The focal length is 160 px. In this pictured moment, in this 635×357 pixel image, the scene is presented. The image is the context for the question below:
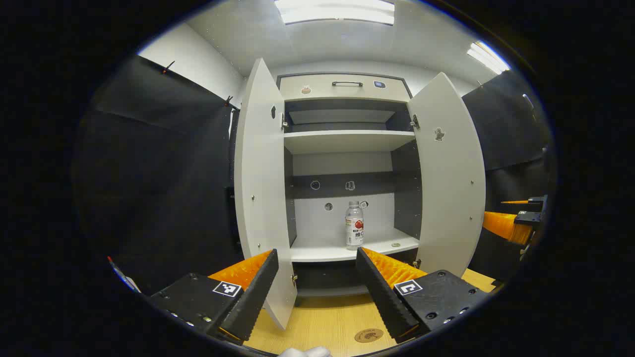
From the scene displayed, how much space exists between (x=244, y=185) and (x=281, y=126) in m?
0.285

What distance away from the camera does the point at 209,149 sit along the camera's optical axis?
0.823 meters

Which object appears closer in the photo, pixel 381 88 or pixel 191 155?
pixel 381 88

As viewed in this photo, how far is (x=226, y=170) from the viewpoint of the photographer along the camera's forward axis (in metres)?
1.005

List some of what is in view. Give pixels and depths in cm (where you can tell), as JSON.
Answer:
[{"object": "bottle", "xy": [354, 225], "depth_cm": 49.5}, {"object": "open cabinet", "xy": [342, 148], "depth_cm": 65.1}, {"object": "bench", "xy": [322, 322]}]

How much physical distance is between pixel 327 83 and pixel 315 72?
3.55 inches

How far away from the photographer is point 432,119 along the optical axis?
1.167 ft

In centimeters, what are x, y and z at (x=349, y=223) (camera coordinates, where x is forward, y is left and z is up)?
(50.0, -9.4, -15.4)

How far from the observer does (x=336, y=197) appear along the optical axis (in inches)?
28.01

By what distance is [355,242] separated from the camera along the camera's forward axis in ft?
1.635

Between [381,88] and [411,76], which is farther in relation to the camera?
[411,76]

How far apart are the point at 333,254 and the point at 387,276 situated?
43.4 cm

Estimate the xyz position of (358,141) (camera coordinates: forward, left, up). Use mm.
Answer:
(546, -135, 164)

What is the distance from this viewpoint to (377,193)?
0.717 meters

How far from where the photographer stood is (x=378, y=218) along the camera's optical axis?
72.1cm

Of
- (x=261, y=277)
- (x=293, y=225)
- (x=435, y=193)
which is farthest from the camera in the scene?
(x=293, y=225)

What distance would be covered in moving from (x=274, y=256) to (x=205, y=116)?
1064 millimetres

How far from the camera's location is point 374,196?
2.352 feet
